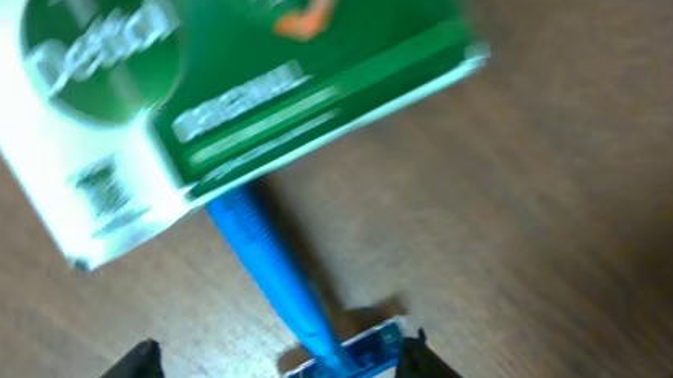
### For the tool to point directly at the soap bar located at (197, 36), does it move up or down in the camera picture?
up

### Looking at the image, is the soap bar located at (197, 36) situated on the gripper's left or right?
left

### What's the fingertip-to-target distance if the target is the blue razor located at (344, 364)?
about 60 mm

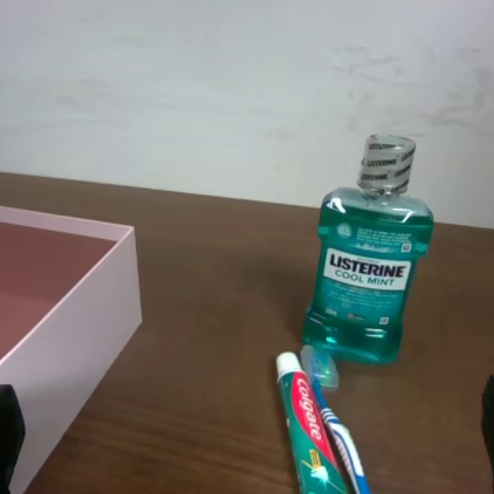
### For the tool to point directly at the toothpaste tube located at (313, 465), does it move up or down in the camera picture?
down

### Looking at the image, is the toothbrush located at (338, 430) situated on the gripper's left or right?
right

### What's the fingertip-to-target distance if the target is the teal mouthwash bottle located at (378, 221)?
about 229 mm

